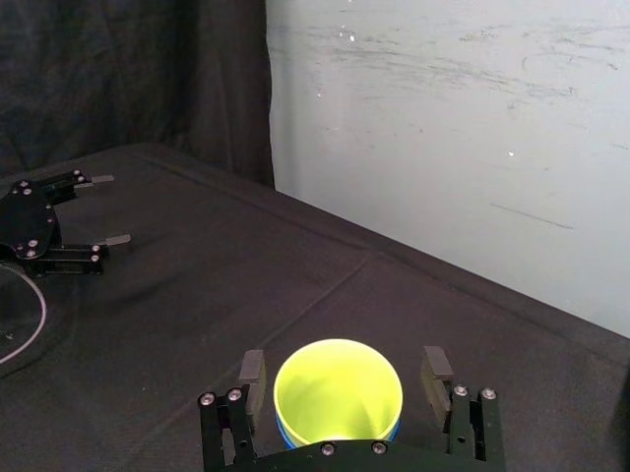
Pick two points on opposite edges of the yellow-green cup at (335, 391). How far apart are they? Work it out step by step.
True size ≈ 6.3 cm
Opposite edges: (273, 396), (401, 386)
Size in the image = sqrt((401 - 273)^2 + (396 - 386)^2) = 128 px
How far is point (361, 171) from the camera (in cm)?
80.4
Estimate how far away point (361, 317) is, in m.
0.362
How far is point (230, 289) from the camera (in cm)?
39.7
